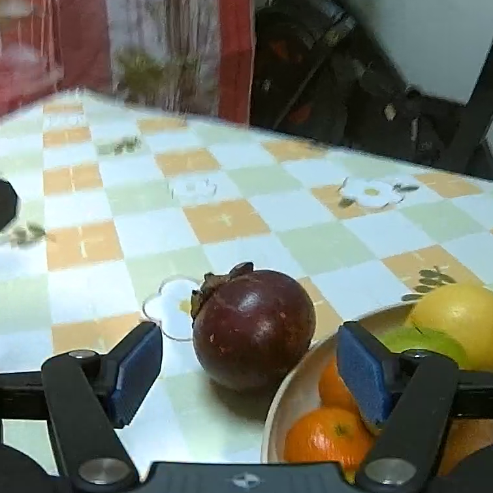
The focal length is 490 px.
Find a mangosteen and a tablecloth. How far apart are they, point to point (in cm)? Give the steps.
Mangosteen: at (253, 328), depth: about 21.1 cm
Tablecloth: at (145, 239), depth: about 35.2 cm
Offset in the image plane: about 8.3 cm
Depth offset = 35.2 - 21.1 = 14.1 cm
Total distance = sqrt(offset in the image plane^2 + depth offset^2) = sqrt(8.3^2 + 14.1^2) = 16.4 cm
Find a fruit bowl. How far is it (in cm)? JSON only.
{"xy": [283, 412], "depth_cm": 20.0}
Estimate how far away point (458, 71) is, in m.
1.183
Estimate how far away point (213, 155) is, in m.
0.480
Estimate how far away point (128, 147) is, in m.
0.493
